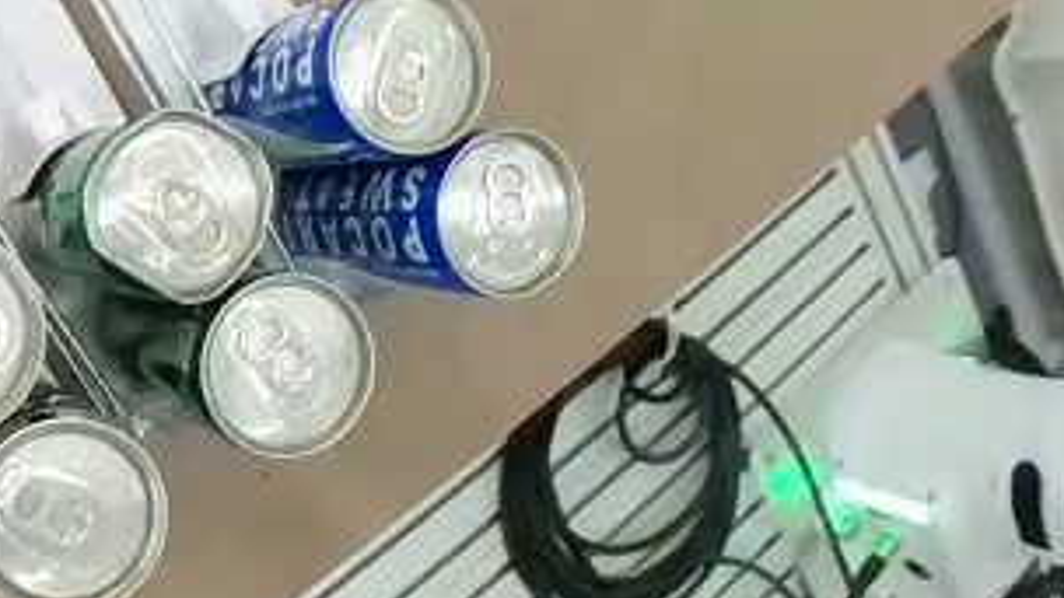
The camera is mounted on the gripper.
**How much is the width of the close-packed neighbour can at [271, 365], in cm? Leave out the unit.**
4.2

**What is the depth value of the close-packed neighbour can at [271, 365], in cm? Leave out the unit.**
34.4

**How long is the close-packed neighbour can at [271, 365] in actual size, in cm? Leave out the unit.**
6.9

